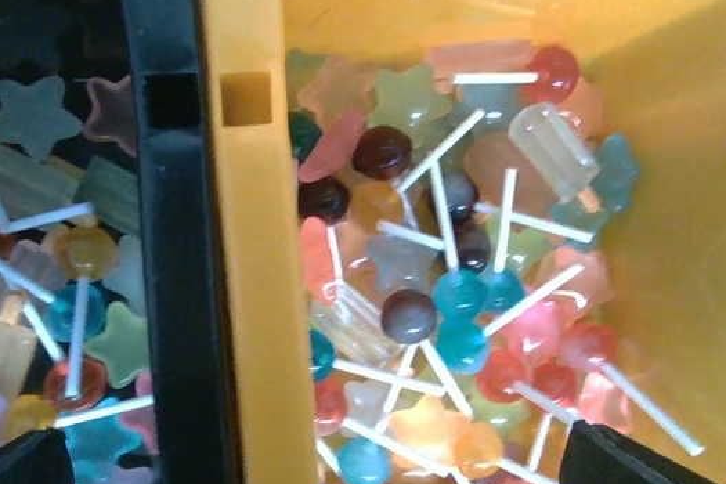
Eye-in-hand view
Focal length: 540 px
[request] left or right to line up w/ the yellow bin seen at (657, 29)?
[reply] Right.
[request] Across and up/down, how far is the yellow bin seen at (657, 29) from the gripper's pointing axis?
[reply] Right by 8.5 cm; up by 6.8 cm.
